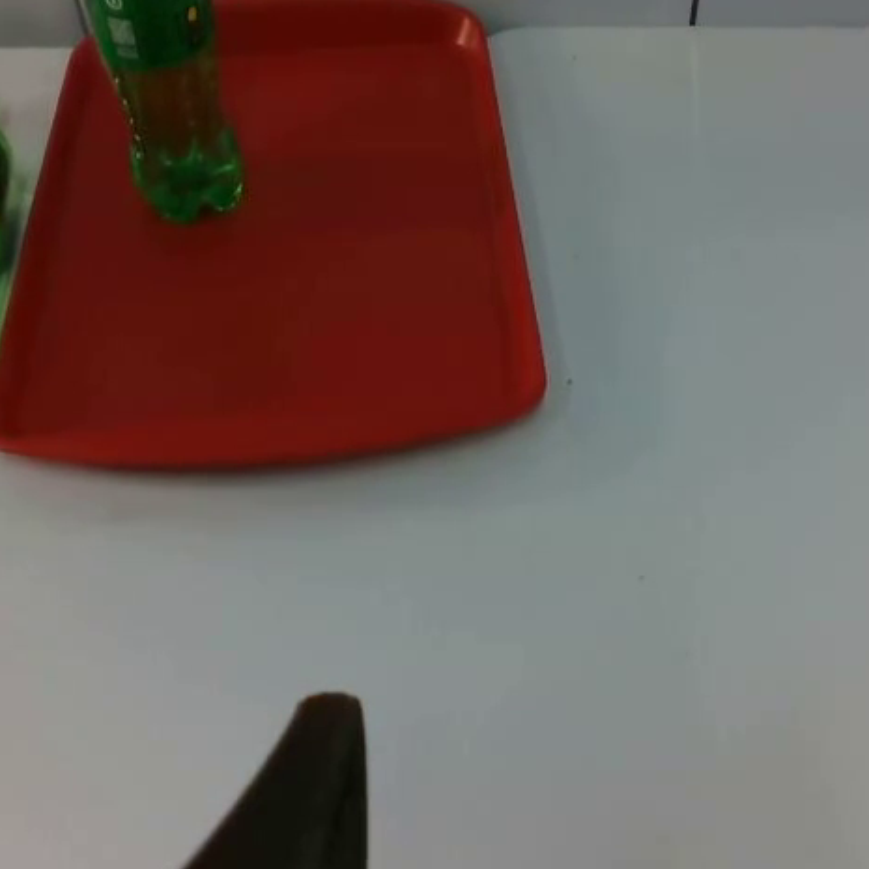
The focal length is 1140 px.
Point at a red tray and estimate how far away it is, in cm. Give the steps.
Location: (344, 318)
Edge pixels: (24, 260), (510, 191)
Size in the image = √((510 − 24)² + (260 − 191)²) = 491 px
Actual size ≈ 25.5 cm
Depth = focal length × actual size / size in the image = 1140 × 25.5 / 491 = 59.2 cm
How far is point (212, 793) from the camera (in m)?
0.41
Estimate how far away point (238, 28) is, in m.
0.71
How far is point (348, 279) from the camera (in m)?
0.58
